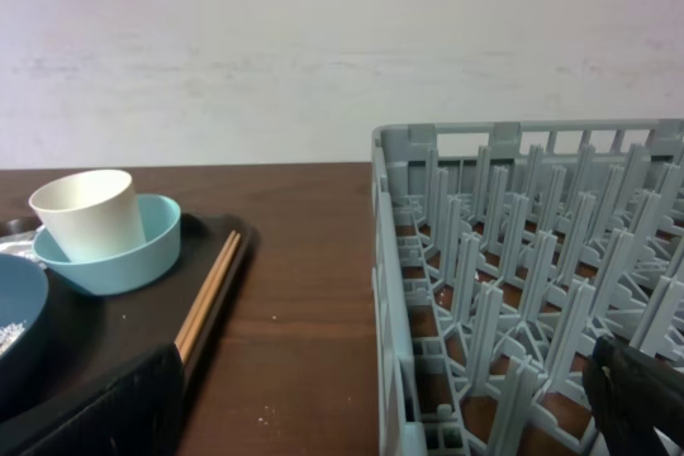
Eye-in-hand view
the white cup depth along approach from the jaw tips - 0.232 m
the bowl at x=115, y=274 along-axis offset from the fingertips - 0.224 m
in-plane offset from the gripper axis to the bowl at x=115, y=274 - left 0.223 m; down 0.109 m
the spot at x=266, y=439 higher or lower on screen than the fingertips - lower
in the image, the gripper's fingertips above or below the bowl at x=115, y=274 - below
